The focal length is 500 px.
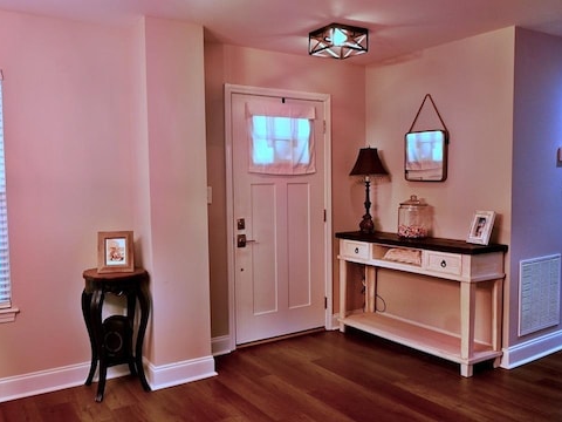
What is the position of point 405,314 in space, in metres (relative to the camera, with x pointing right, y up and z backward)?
(1.05, -0.87, -4.23)

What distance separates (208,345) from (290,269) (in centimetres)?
103

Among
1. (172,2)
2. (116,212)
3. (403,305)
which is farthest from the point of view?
(403,305)

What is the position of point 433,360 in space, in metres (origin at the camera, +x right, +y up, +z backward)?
(1.13, -1.11, -3.71)

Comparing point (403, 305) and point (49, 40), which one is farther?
point (403, 305)

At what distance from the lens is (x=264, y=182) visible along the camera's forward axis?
4.06 metres

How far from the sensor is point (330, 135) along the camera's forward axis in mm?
4358

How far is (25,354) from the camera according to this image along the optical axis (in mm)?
3177

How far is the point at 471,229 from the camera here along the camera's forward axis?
358cm

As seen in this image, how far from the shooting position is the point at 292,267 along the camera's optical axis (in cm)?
424

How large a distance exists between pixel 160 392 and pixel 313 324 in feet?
5.22

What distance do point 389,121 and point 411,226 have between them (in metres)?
0.99

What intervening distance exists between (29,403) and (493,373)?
3.00m

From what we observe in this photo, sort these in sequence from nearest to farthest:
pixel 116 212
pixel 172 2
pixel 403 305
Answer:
pixel 172 2 < pixel 116 212 < pixel 403 305

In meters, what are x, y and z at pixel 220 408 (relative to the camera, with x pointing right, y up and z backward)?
(-0.36, -1.17, -2.98)

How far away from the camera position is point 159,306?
3.29m

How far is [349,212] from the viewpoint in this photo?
451cm

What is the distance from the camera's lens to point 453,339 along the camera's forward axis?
373 centimetres

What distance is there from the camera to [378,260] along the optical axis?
3980mm

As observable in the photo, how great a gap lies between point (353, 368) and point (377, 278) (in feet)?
3.62

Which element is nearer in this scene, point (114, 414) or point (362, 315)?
point (114, 414)

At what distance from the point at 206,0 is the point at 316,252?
2295 mm

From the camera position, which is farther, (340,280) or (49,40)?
(340,280)
